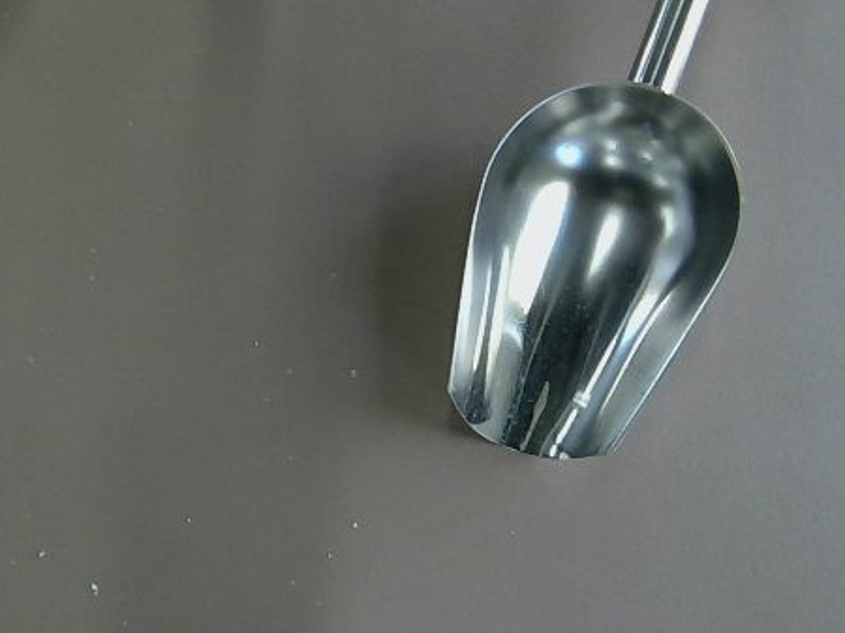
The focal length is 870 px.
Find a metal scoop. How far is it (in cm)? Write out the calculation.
Pixel: (609, 196)
Opposite edges: (499, 148), (739, 199)
Apparent span = √((739 - 499)² + (199 - 148)²) = 245 px
Physical span ≈ 9.0 cm
Distance from the camera = focal length × physical span / apparent span = 870 × 9.0 / 245 = 32.0 cm
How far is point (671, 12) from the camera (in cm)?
32.0
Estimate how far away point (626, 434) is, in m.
0.35
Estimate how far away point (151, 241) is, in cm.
37.4
